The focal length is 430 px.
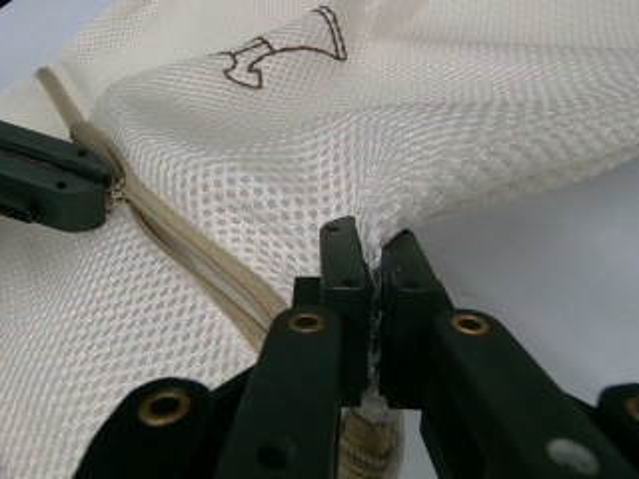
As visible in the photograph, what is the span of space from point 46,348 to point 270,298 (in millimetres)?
83

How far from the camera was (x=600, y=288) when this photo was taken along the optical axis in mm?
163

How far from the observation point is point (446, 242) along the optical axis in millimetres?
188

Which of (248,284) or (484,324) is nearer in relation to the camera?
(484,324)

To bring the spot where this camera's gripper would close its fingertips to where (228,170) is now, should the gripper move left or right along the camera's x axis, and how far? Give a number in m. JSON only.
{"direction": "left", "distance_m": 0.038}

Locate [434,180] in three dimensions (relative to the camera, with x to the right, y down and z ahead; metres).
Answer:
(0.028, -0.014, 0.106)

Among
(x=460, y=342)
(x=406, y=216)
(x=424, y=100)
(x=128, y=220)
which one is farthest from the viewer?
(x=424, y=100)

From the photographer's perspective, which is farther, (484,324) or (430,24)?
(430,24)

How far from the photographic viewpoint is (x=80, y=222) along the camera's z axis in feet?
0.458

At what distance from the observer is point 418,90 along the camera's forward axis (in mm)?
219

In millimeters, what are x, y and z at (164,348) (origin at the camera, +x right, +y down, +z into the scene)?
(-43, 30, 120)

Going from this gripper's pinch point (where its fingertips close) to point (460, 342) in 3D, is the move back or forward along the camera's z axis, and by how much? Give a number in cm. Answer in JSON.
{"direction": "back", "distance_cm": 4.5}

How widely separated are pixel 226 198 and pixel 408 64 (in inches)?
5.94

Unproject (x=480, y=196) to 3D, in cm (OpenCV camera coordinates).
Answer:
(4.2, -1.1, 11.2)

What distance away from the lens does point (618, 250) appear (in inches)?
6.61

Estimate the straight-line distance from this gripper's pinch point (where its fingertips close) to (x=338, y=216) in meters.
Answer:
0.016

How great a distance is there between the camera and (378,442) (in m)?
0.089

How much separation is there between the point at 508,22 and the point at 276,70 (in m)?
0.129

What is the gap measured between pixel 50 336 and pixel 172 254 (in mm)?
49

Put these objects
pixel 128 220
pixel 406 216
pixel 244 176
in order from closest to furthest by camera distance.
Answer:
1. pixel 406 216
2. pixel 244 176
3. pixel 128 220

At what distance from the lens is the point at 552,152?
11.0 centimetres

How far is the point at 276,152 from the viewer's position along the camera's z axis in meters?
0.143

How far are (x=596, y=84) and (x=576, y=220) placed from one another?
53 mm

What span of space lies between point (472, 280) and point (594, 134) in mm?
77

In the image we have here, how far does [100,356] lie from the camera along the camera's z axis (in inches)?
5.01

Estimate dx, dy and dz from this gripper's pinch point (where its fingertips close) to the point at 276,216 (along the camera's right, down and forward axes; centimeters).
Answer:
(-2.2, -1.5, 0.9)
